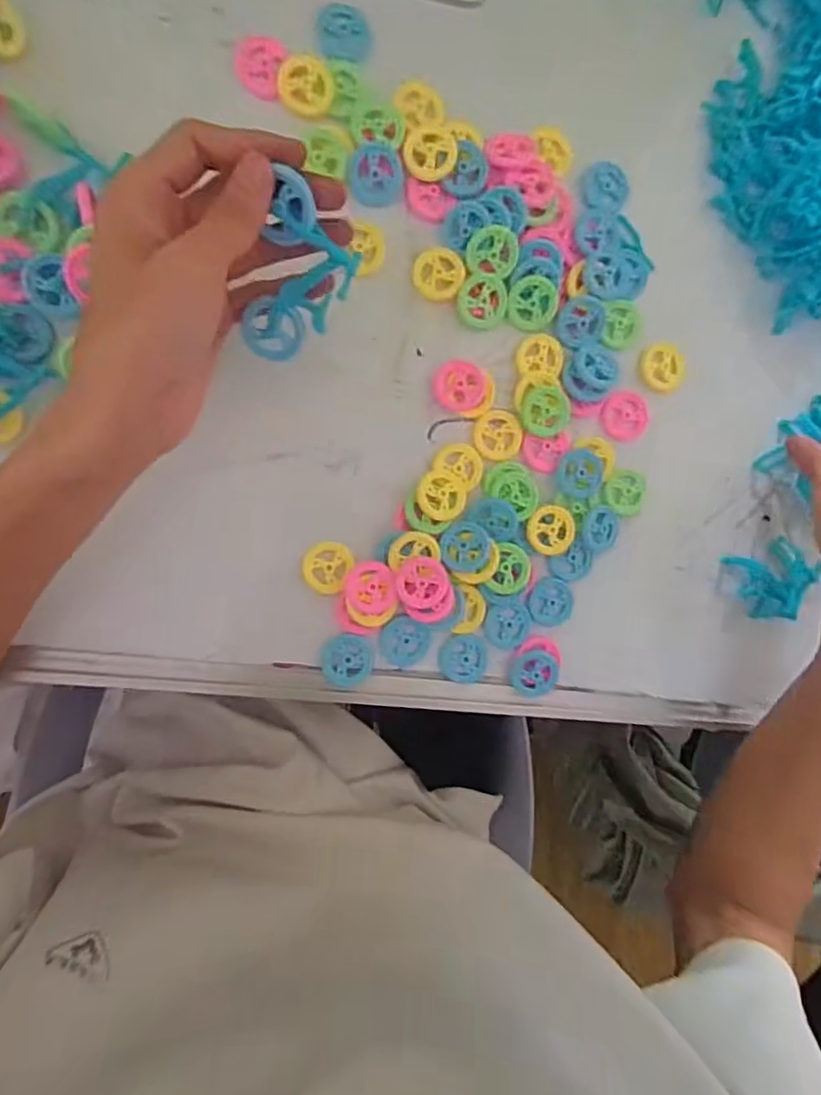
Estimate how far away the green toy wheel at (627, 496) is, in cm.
37.5
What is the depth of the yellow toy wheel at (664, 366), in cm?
37.4
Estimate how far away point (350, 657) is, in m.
0.343
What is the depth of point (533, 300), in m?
0.349
